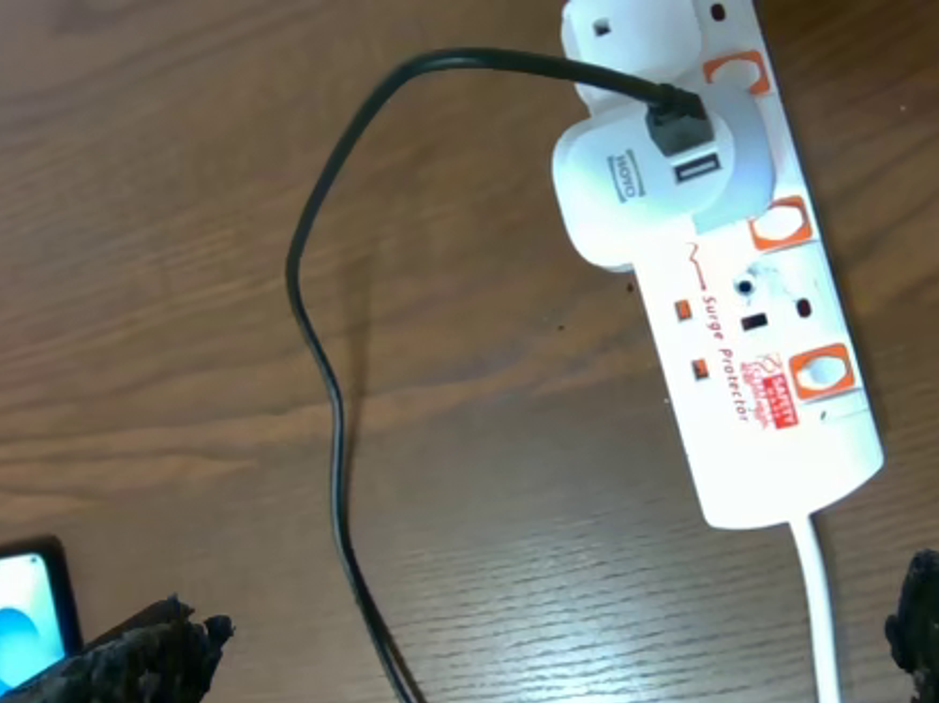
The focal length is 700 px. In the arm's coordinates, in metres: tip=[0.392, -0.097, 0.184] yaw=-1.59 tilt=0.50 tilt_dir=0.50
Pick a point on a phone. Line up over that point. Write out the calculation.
Phone: pixel (16, 603)
Going straight down, the gripper lands at: (648, 469)
Gap right in the picture ≈ -0.334 m
Gap up in the picture ≈ -0.084 m
Picture right, in the arm's axes = (cos(yaw), sin(yaw)) = (cos(-1.59), sin(-1.59)) = (-0.019, -1.000)
Picture up, in the arm's axes = (-sin(yaw), cos(yaw)) = (1.000, -0.019)
Move = gap right × picture right + gap up × picture up = -0.334 × (-0.019, -1.000) + (-0.084) × (1.000, -0.019) = (-0.078, 0.336) m
Target = tip + move = (0.392, -0.097) + (-0.078, 0.336) = (0.314, 0.239) m
Distance to move = √((-0.078)² + 0.336²) = 0.345 m
Lined up before the move (within 0.02 m)? 0.345 ≥ 0.02, so no
